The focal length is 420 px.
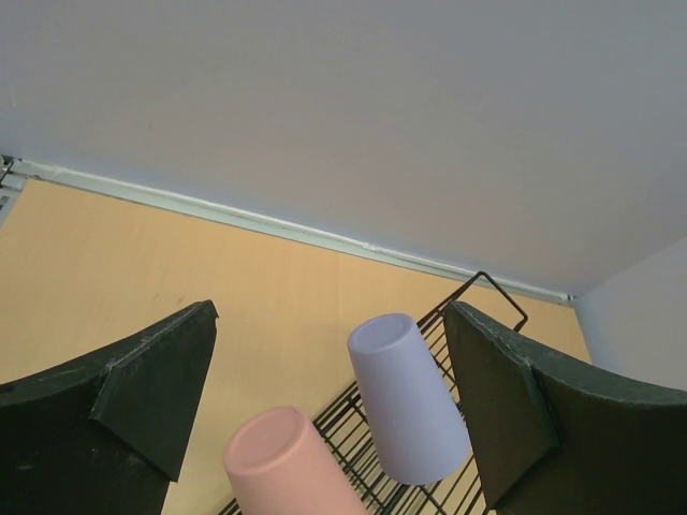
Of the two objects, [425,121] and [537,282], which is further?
[537,282]

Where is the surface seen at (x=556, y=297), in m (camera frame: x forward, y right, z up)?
(0.994, 0.500, -0.081)

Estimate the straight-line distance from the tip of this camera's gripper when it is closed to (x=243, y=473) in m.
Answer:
0.165

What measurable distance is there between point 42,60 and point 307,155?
0.357 m

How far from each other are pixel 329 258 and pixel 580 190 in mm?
455

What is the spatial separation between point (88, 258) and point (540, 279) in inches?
35.07

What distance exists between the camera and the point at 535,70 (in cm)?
53.7

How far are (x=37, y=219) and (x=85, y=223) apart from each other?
0.200 ft

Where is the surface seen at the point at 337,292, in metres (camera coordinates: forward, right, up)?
(0.744, -0.016, -0.051)

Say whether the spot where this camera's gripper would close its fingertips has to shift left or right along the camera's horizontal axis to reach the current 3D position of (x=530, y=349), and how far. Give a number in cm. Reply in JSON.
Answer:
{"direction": "right", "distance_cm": 4.9}

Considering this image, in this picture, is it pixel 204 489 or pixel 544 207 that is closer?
pixel 204 489

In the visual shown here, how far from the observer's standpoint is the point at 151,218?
2.235 feet

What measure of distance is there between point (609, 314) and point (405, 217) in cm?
54.1

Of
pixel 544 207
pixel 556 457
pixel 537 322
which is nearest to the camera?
pixel 556 457

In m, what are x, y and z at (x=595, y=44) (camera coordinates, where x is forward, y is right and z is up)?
(0.509, 0.305, 0.269)

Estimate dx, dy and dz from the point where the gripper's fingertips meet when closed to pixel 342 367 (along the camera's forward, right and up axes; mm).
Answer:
(519, 0, -149)

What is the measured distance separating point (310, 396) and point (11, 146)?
59.3 cm

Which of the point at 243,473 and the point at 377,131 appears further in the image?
the point at 377,131

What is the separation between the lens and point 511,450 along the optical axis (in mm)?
93

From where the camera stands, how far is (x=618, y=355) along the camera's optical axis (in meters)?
0.890

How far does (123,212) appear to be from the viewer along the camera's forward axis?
66.6 centimetres

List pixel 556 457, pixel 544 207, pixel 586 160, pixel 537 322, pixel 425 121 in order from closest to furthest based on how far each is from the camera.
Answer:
pixel 556 457 → pixel 425 121 → pixel 586 160 → pixel 544 207 → pixel 537 322

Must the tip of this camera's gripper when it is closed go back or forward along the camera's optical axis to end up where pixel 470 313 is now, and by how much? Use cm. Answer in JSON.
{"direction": "back", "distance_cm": 2.2}

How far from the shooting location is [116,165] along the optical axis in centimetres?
67.2

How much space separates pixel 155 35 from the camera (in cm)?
49.7

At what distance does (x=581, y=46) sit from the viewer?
0.512m

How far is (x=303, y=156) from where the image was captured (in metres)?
0.657
